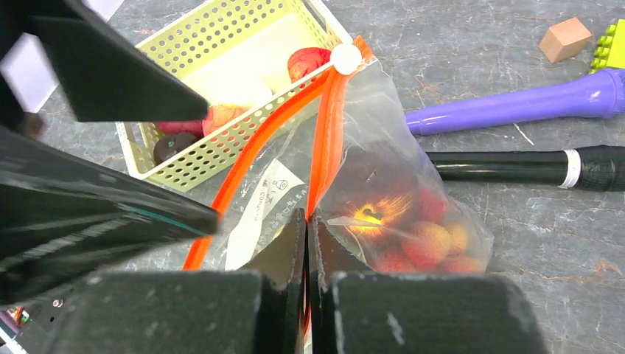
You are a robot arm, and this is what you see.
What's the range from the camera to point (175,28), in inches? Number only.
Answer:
17.4
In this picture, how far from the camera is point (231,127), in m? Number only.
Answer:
0.358
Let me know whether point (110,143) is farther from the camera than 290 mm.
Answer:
yes
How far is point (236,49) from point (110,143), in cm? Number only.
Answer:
24.8
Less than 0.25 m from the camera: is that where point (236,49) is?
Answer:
no
